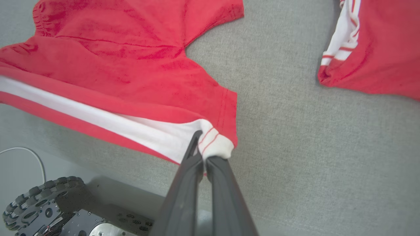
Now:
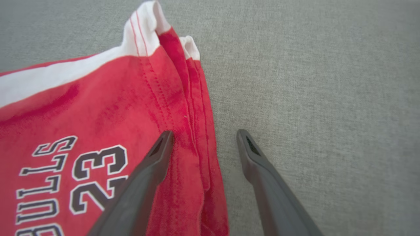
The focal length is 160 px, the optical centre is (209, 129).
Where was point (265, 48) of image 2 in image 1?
out of view
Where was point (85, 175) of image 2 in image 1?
out of view
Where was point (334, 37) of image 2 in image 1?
out of view
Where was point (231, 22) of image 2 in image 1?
out of view
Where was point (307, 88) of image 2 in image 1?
out of view
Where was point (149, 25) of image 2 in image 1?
out of view
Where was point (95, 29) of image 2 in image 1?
out of view
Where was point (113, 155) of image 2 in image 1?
out of view
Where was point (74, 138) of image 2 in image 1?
out of view
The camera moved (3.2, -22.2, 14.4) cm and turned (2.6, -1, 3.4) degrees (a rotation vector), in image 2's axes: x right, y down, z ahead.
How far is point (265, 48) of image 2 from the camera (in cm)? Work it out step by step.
In image 1: out of view, so can't triangulate
Estimated depth ≈ 12.6 cm
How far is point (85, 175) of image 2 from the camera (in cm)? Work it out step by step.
In image 1: out of view, so can't triangulate
Estimated depth ≈ 9.7 cm
